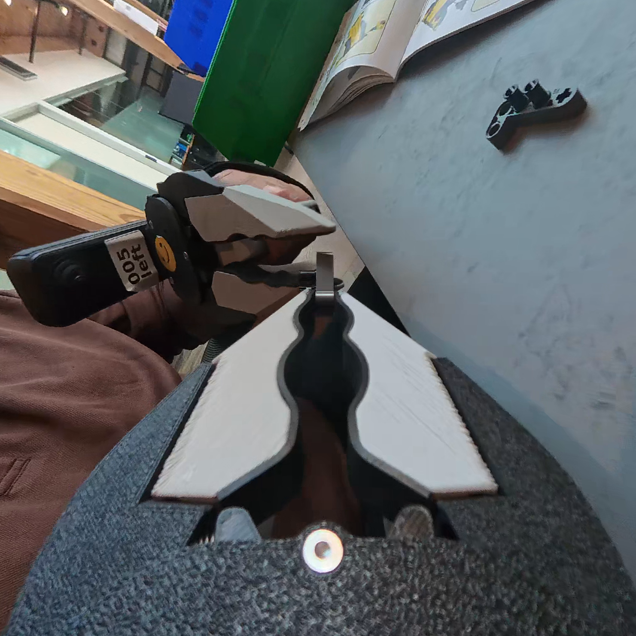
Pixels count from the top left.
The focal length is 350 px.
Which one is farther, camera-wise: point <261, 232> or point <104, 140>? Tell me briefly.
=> Of point <261, 232> and point <104, 140>, the camera is farther from point <104, 140>.
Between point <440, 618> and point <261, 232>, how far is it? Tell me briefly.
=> The distance separating point <261, 232> and point <440, 618> is roughly 0.153 meters.
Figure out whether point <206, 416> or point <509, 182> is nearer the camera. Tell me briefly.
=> Of point <509, 182> and point <206, 416>, the lower depth value goes to point <206, 416>.
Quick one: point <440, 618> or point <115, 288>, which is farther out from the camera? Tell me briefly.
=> Checking point <115, 288> against point <440, 618>, the farther from the camera turns out to be point <115, 288>.
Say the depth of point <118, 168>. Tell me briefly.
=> The z-distance from the camera to point <118, 168> is 4.362 meters.
